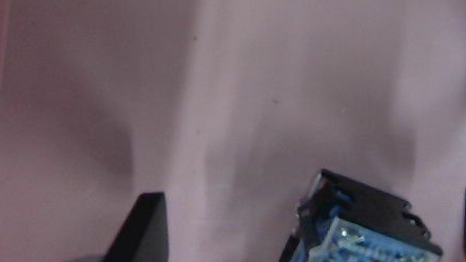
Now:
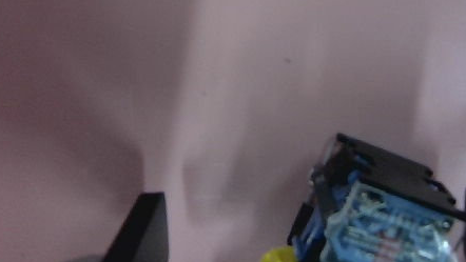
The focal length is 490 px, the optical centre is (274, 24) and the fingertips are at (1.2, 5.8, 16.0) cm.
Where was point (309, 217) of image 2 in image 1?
[295, 248]
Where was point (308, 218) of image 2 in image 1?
[294, 249]
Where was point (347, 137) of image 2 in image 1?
[330, 172]
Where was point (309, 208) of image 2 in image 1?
[295, 240]
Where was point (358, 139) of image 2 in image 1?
[341, 174]
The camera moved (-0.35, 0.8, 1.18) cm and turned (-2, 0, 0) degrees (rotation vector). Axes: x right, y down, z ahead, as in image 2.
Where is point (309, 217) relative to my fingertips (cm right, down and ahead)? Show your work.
Same point in image 1: (295, 248)
Lens distortion: small
Without the rotation = (295, 248) rotated by (2, 0, 0) degrees = (295, 228)
Parallax in x = 295 - 309 = -14 px
Pixels from centre = 295 - 274 = 21 px
Depth = (focal length × move right - pixels from centre × move ahead) / parallax = (490 × (-0.35) - 21 × 1.18) / (-14) = (-171.5 - 24.78) / (-14) = -196.28 / (-14) = 14.0 cm
Right of the camera = (x - centre x) × depth / focal length = (309 - 274) × 14.0 / 490 = 1.0 cm
Down from the camera = (y - centre y) × depth / focal length = (217 - 24) × 14.0 / 490 = 5.5 cm
From the fingertips = (right, down, depth) - fingertips = (1.0, 5.5, 14.0) - (1.2, 5.8, 16.0) = (-0.2, -0.3, -2.0) cm
Would the fingertips close on that exact spot? yes
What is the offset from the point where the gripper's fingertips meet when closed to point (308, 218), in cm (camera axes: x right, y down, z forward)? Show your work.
Same point in image 1: (294, 249)
Lens distortion: small
Without the rotation = (294, 249) rotated by (2, 0, 0) degrees = (294, 229)
Parallax in x = 294 - 308 = -14 px
Pixels from centre = 294 - 274 = 20 px
Depth = (focal length × move right - pixels from centre × move ahead) / parallax = (490 × (-0.35) - 20 × 1.18) / (-14) = (-171.5 - 23.6) / (-14) = -195.1 / (-14) = 13.9 cm
Right of the camera = (x - centre x) × depth / focal length = (308 - 274) × 13.9 / 490 = 1.0 cm
Down from the camera = (y - centre y) × depth / focal length = (218 - 24) × 13.9 / 490 = 5.5 cm
From the fingertips = (right, down, depth) - fingertips = (1.0, 5.5, 13.9) - (1.2, 5.8, 16.0) = (-0.2, -0.3, -2.1) cm
Would the fingertips close on that exact spot? yes
